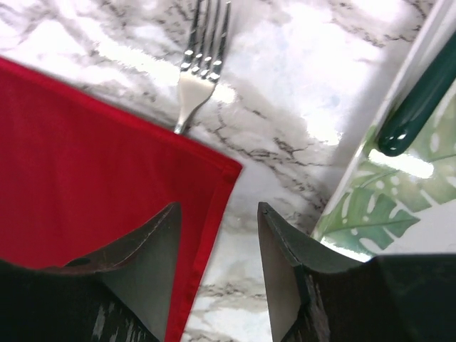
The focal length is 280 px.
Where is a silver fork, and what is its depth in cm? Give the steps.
Pixel: (201, 64)
Endpoints: (182, 62), (220, 71)
Apparent size = sqrt((220 - 182)^2 + (71 - 62)^2) = 39 px
Real size ≈ 2.3 cm
Depth = focal length * real size / apparent size = 280 * 2.3 / 39 = 16.5 cm
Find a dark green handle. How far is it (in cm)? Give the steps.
Pixel: (397, 133)
Endpoints: (413, 88), (436, 105)
Apparent size = sqrt((436 - 413)^2 + (105 - 88)^2) = 29 px
Real size ≈ 1.4 cm
Depth = focal length * real size / apparent size = 280 * 1.4 / 29 = 13.5 cm
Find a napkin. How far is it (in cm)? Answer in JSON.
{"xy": [89, 170], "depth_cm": 19.1}
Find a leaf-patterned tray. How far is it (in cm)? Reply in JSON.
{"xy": [392, 204], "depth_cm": 16.1}
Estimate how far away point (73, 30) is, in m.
0.170
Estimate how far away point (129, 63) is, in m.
0.170
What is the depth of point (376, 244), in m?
0.168
